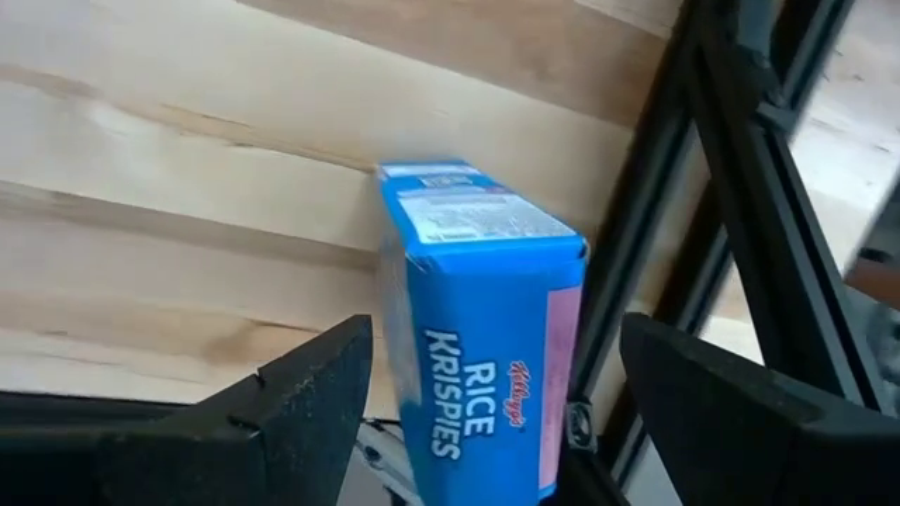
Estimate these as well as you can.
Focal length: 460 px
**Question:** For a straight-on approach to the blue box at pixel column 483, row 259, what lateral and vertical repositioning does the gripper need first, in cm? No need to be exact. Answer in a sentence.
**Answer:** Slide 1 cm to the left and 2 cm up.

